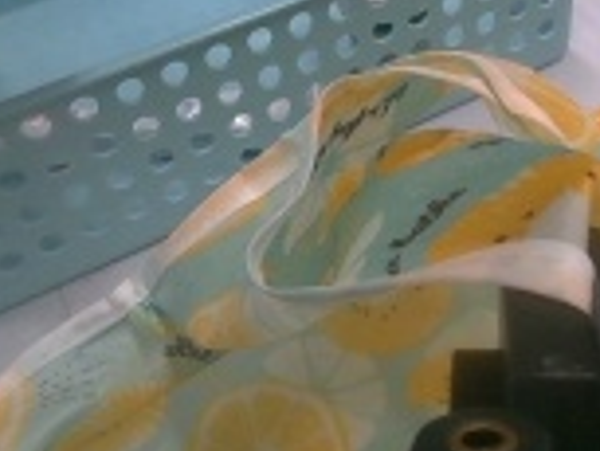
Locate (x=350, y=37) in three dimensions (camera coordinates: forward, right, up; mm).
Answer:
(309, 19, 67)

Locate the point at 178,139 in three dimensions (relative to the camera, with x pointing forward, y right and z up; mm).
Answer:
(307, -39, 29)

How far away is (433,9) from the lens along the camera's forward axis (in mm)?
314

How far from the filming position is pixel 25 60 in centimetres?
43.6

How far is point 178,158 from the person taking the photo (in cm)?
31.3

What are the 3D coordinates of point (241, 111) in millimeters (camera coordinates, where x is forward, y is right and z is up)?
(310, -19, 39)

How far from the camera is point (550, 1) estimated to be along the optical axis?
337mm

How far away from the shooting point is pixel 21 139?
0.282 m

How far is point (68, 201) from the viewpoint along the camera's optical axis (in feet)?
1.007

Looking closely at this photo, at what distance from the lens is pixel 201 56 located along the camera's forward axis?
0.288 m

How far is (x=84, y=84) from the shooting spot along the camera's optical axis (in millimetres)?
278

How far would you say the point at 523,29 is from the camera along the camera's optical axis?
340 mm
